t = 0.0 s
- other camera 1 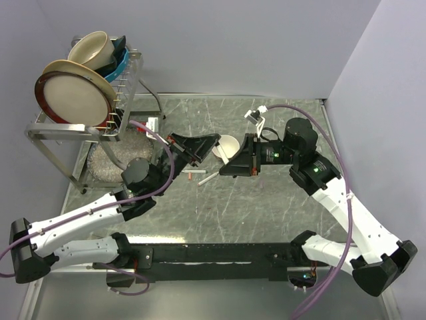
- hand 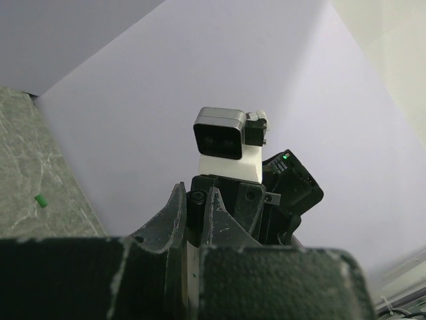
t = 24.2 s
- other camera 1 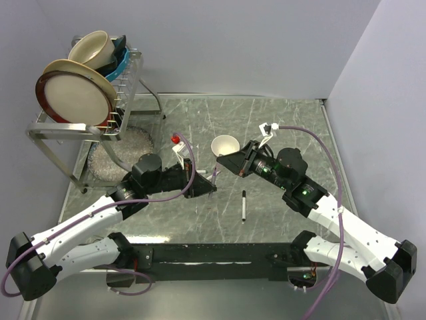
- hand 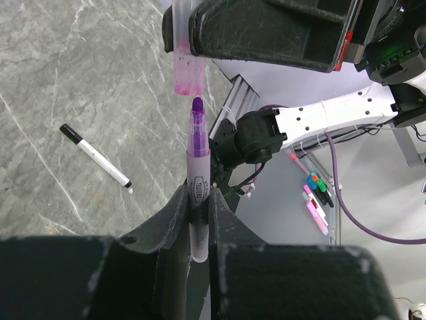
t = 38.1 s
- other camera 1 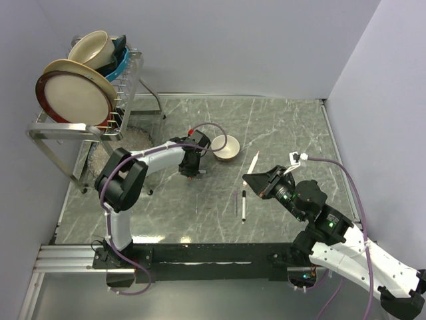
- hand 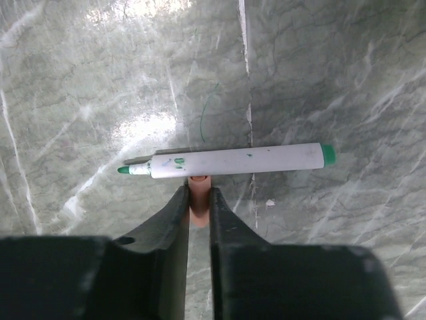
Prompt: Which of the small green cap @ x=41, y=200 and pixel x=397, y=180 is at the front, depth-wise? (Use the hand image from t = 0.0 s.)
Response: The small green cap @ x=41, y=200.

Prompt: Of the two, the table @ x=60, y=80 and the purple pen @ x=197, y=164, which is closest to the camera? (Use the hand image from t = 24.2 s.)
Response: The purple pen.

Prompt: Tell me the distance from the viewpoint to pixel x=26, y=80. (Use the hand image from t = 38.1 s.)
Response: 12.5 cm.

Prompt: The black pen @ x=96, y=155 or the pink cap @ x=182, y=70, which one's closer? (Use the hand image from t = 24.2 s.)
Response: The pink cap.

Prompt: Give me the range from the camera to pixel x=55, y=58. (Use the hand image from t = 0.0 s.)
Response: 73.0 cm.

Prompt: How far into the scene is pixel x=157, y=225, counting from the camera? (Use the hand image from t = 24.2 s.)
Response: 8.9 cm.

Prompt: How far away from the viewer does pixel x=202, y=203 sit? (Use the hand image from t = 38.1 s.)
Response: 14.1 cm.

